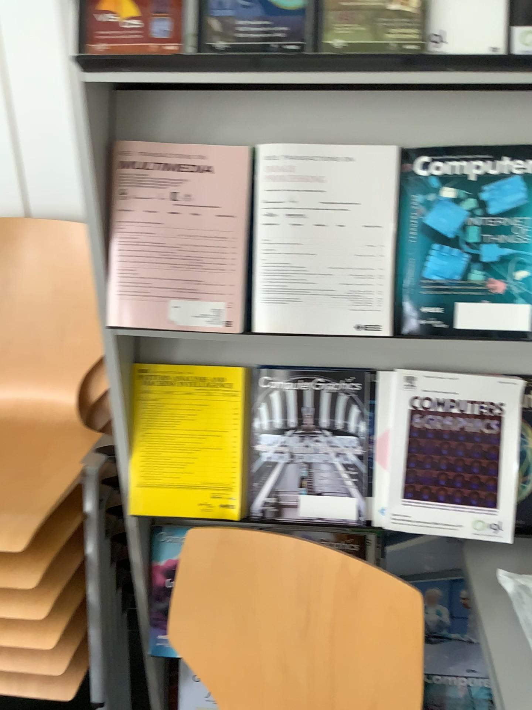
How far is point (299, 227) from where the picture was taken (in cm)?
87

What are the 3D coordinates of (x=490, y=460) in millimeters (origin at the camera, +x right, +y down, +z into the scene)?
(386, 193, 1008)

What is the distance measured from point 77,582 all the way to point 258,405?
482mm

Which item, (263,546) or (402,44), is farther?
(263,546)

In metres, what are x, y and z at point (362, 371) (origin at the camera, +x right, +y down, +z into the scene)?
(0.17, 0.04, 1.03)

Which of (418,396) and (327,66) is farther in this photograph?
(418,396)

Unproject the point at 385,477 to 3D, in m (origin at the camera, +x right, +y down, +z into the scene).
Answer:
(0.21, 0.23, 1.02)

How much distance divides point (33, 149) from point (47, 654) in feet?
3.32

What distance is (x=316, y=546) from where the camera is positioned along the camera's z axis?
97 centimetres

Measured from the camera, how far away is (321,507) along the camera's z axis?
1.05m

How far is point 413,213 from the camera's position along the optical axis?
2.87ft

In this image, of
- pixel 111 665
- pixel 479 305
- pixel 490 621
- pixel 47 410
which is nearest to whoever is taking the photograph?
pixel 479 305

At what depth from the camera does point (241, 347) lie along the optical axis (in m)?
1.06

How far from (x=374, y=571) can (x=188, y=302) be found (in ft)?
1.65

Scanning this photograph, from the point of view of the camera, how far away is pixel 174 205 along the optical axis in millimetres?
885

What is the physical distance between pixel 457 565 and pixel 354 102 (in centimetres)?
89

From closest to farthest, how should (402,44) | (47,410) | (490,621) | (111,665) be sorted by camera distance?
(402,44) < (490,621) < (47,410) < (111,665)

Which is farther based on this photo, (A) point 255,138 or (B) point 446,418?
(B) point 446,418

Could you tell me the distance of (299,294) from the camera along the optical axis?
0.88m

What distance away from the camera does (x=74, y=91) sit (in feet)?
3.73

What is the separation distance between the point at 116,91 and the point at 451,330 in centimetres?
62

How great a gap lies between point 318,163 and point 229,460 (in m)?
0.53

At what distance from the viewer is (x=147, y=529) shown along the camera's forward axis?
1174 millimetres
